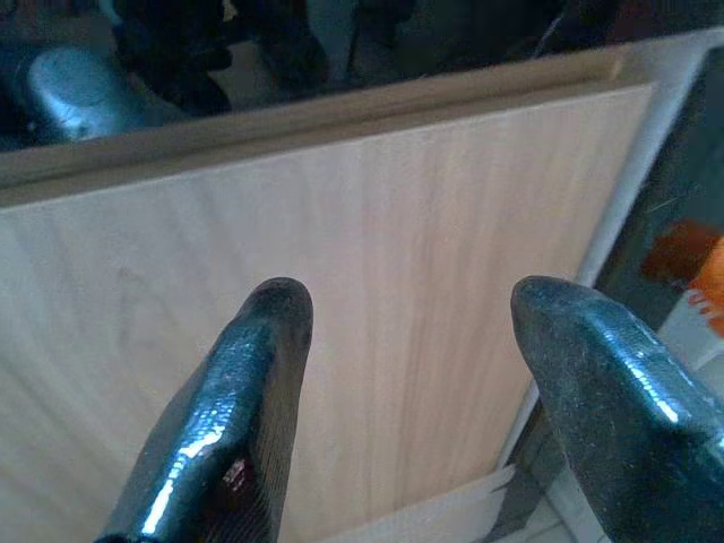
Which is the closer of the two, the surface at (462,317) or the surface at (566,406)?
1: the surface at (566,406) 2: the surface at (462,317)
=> 1
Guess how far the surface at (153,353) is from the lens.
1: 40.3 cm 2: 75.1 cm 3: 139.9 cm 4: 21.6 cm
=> 4
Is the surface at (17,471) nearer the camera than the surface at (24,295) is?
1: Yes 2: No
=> 2
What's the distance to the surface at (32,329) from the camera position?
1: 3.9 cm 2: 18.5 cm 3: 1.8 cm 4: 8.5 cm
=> 2
